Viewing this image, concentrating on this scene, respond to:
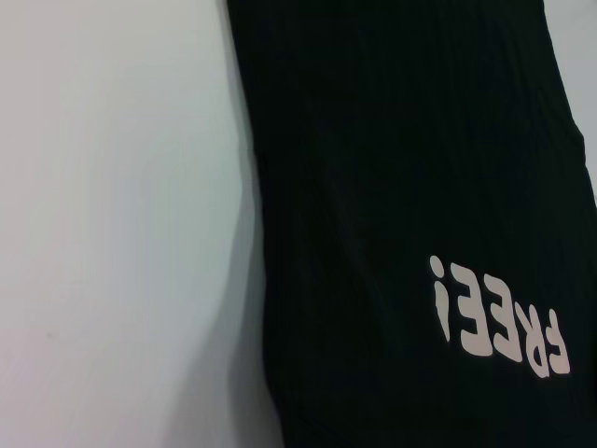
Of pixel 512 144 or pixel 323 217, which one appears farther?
pixel 512 144

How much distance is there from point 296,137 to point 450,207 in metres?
0.147

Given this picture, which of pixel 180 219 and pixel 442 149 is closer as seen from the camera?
pixel 180 219

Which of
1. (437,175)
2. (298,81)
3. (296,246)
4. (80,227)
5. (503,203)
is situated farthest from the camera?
(503,203)

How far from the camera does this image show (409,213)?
32.3 cm

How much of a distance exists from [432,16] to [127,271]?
35.6 centimetres

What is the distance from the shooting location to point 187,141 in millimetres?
224

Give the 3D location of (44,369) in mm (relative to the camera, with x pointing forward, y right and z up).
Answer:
(157, -68, -39)

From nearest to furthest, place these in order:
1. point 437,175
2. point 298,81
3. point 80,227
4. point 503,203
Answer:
point 80,227 → point 298,81 → point 437,175 → point 503,203

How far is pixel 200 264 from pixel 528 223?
1.068 feet

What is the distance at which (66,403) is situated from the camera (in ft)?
0.519

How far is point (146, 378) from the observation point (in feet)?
0.582

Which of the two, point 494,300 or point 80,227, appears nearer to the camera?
point 80,227

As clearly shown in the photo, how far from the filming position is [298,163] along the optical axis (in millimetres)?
251

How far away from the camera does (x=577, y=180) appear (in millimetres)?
577

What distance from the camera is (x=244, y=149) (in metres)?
0.247

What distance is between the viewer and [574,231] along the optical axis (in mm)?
519

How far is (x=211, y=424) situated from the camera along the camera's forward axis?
189mm

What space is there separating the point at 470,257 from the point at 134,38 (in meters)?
0.240

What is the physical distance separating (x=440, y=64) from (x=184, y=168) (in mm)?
277

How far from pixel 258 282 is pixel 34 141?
3.75 inches

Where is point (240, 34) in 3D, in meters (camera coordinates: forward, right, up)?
(0.269, -0.024, 0.091)

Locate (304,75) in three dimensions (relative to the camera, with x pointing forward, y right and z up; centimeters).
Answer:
(28.5, 0.6, 7.6)
